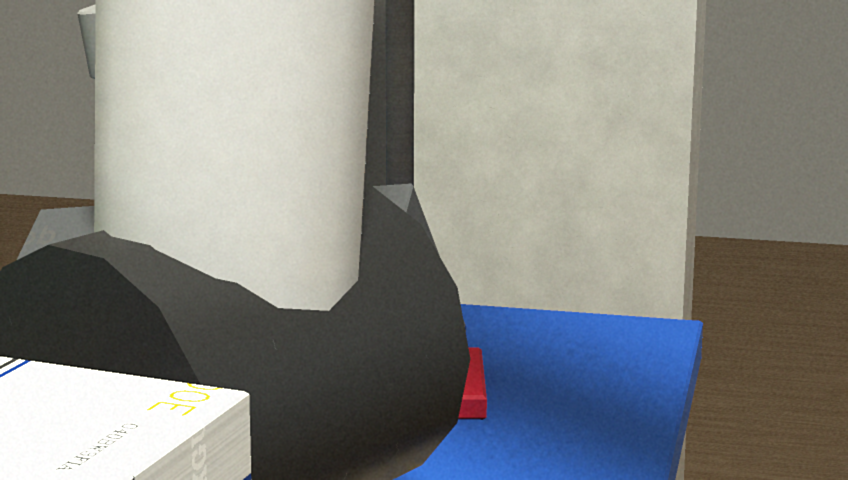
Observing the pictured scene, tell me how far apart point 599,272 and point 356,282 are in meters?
1.46

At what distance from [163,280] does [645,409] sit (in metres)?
0.56

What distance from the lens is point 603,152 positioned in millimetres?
1917

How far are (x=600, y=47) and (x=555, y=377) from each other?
90.9cm

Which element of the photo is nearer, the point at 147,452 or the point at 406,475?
the point at 147,452

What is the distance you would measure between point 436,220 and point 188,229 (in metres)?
1.51

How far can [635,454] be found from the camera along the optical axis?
0.92 meters

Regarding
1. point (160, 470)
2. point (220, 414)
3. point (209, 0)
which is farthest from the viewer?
point (209, 0)

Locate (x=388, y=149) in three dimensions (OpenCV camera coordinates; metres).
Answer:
(-0.020, -0.051, 0.965)

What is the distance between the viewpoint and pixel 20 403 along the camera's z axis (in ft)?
1.30

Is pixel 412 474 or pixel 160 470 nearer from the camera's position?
pixel 160 470

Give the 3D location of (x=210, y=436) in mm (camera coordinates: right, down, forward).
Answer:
(-49, 45, 389)

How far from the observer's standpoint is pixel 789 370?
384.3 cm

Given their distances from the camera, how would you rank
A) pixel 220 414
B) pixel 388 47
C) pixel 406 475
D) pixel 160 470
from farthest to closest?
1. pixel 388 47
2. pixel 406 475
3. pixel 220 414
4. pixel 160 470

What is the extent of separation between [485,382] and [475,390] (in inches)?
2.25

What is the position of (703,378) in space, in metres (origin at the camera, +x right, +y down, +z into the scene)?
(0.621, 0.308, 3.789)

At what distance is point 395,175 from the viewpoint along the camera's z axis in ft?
3.17

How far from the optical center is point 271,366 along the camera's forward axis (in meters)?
0.47

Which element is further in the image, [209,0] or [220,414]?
[209,0]

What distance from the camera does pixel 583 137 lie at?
1918 millimetres

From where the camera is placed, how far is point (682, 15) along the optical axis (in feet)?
6.10

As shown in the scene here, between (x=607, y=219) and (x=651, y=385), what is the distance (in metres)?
0.92

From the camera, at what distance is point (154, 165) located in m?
0.47
